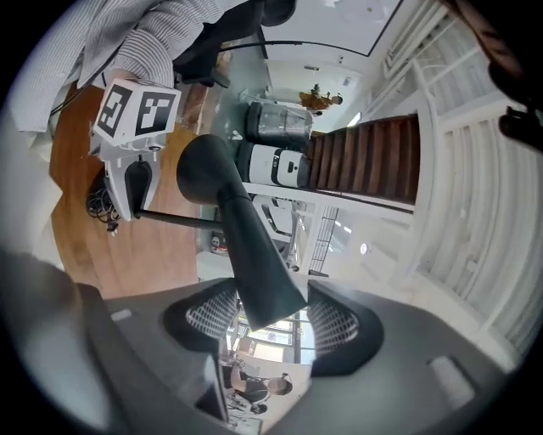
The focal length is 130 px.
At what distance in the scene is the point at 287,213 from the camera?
5.256 ft

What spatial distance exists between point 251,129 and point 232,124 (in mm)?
384

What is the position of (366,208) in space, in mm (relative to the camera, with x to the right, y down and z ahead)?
(924, -76, 1091)

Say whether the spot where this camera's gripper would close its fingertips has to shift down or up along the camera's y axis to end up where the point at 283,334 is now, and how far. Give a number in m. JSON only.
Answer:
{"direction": "down", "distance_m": 5.959}

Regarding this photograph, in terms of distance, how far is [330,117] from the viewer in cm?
331.3

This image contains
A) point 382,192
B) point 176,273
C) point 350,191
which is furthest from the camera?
point 350,191

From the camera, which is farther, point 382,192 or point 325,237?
point 325,237

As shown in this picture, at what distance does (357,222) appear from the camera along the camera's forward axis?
5.963 meters

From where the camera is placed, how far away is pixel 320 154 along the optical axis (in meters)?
2.750

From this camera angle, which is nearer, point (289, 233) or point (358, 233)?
point (289, 233)

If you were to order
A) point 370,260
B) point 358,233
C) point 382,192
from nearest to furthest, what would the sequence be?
point 382,192
point 370,260
point 358,233

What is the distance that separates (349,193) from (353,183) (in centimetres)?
21.2

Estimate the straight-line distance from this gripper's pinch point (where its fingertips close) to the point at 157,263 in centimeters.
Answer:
56.6

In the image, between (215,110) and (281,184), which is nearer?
(215,110)

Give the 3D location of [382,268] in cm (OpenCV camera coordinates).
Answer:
(445.8, 210.3, 407.0)

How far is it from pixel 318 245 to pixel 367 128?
619.2cm

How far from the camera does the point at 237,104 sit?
4.830 feet

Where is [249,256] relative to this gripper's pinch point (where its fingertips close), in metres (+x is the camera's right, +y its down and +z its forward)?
(-0.014, -0.018, 0.002)

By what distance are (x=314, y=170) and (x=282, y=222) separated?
6.454 ft

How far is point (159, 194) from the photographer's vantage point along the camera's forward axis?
0.388 meters

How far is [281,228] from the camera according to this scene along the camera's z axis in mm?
1528

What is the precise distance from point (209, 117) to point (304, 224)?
617.4 centimetres

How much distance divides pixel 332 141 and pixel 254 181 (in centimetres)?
195.9

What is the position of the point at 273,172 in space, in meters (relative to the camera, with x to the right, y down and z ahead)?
(0.017, -0.653, 1.834)

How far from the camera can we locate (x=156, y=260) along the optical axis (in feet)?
1.301

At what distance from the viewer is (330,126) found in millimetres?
3612

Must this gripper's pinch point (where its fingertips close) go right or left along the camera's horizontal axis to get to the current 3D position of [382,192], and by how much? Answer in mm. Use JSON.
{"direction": "right", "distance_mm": 1635}
